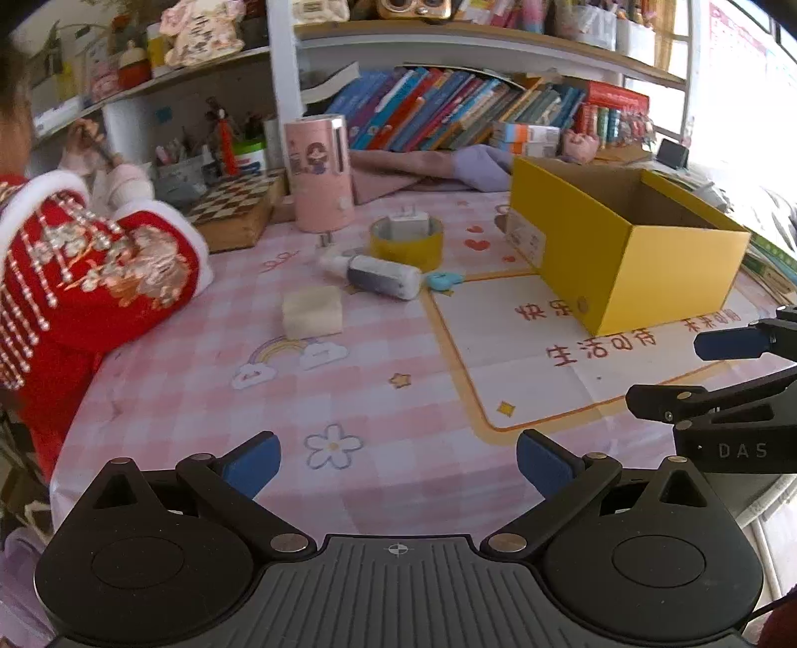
[request] To reach the wooden chessboard box at x=233, y=215 from the image centre, should the gripper move away from or towards the image's left edge?
[reply] Towards
[request] Which way, left or right, should you tell someone standing in front of the camera and facing it to turn so the yellow box at x=629, y=248 is straight ahead?
[reply] Left
[request] If the yellow box at x=629, y=248 must leave the photo by the nearest side, which way does it travel, right or left?
[reply] Right
